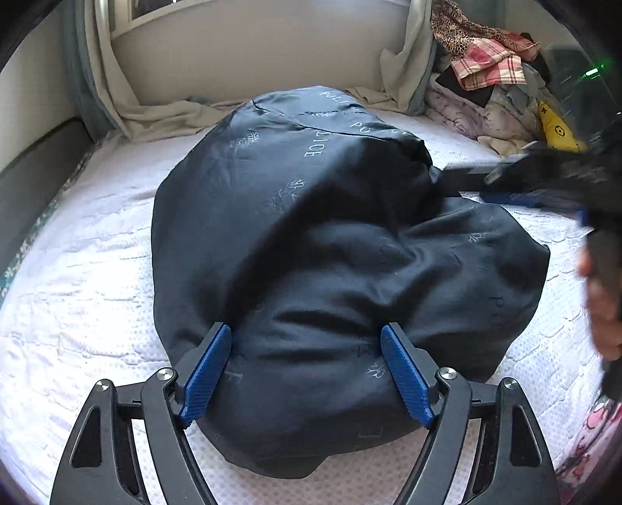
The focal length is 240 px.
Would point 469,121 be farther from the viewpoint than point 364,145? True or false?
Answer:
True.
Would point 263,227 be farther from the viewpoint than point 208,103? True or false?
Answer:
False.
Would point 299,207 be farther from the viewpoint than point 139,299? True or false?
Answer:
False.
